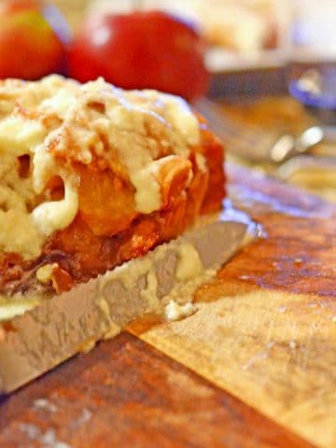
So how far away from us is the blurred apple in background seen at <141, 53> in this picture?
around 22.2 inches
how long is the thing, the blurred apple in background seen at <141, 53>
around 3.0 inches
